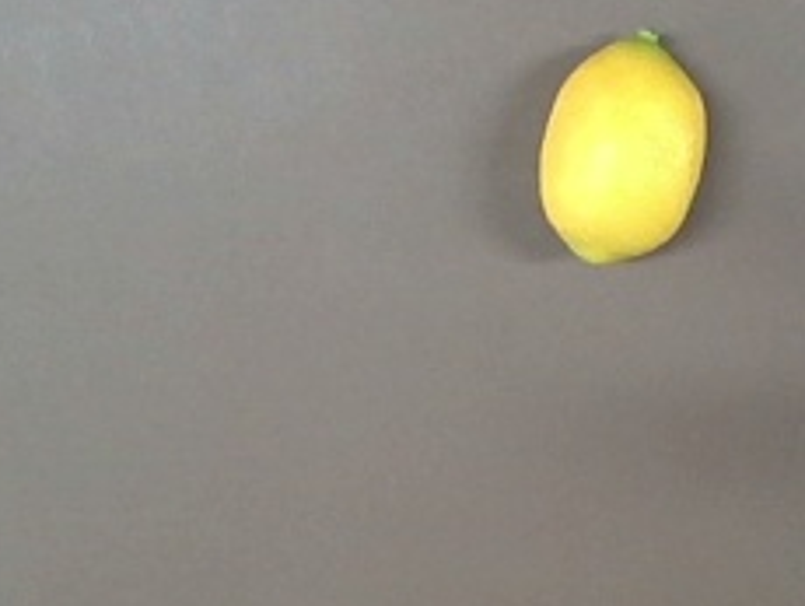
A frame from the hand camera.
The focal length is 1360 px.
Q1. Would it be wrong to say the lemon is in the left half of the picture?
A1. yes

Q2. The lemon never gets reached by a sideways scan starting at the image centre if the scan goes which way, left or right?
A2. left

